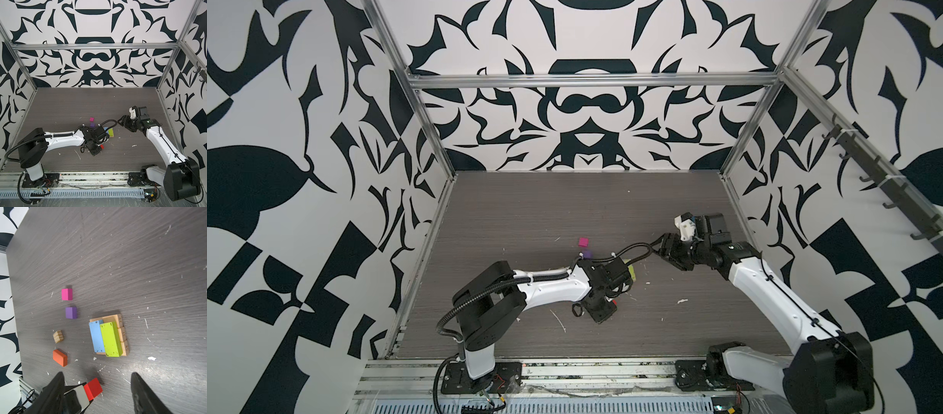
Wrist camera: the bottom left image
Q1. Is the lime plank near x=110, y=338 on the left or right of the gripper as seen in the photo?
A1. For the lime plank near x=110, y=338, it's right.

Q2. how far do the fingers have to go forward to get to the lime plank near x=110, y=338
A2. Approximately 0.110 meters.

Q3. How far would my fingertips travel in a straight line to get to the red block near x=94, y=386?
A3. I'd put it at 0.192 meters.

